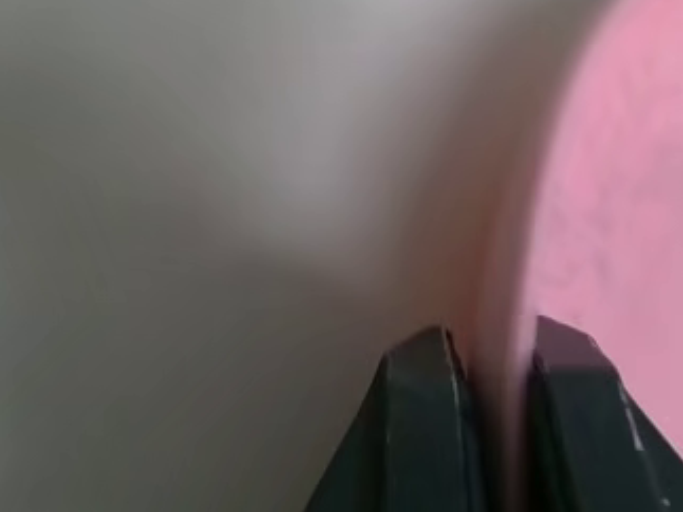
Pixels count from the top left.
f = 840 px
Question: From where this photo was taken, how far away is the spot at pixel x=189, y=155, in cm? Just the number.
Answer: 10.1

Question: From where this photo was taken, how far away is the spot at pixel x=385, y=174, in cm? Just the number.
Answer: 11.6

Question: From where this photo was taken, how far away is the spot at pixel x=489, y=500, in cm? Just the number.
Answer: 7.3

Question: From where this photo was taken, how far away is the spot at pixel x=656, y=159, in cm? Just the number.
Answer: 13.3

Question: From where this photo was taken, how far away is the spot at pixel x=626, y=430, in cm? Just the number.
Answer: 6.9

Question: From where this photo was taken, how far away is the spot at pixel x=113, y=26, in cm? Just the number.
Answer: 10.1

